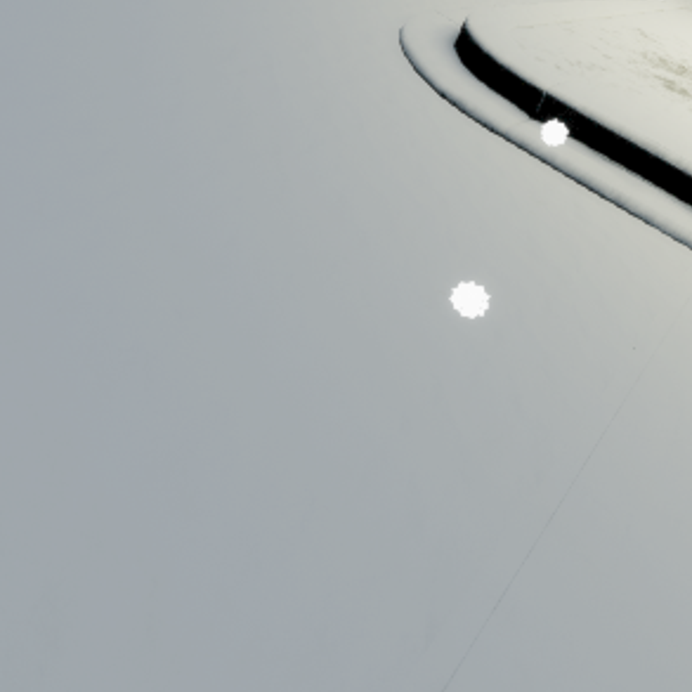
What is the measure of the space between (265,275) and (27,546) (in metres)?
1.14

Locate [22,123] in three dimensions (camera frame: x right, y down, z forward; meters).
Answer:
(-1.17, -0.83, 2.82)

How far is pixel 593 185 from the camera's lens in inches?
157

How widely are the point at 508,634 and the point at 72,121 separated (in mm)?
2355

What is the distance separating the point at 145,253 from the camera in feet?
8.12

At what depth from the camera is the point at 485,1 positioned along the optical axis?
684cm

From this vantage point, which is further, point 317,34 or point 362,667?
point 317,34

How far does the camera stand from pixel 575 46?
5.44 metres

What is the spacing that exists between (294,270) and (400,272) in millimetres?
427

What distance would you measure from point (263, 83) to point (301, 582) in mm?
2689

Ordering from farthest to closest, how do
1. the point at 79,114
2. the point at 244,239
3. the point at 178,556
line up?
the point at 79,114 > the point at 244,239 > the point at 178,556

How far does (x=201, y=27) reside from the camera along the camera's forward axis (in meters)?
4.05

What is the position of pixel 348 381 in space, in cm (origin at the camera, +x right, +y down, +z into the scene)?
(2, 9, 232)

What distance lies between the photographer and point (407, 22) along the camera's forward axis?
16.8 feet

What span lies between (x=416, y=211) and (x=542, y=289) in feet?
2.10

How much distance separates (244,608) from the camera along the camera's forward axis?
5.71 ft

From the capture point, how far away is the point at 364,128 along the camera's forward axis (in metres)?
3.72

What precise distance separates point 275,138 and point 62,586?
2.19m

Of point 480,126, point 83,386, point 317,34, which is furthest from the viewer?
point 317,34

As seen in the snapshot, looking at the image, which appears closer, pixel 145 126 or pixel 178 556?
pixel 178 556

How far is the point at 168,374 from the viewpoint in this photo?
7.02 ft

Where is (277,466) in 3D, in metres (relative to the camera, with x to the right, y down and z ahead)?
(-0.16, 0.29, 2.02)
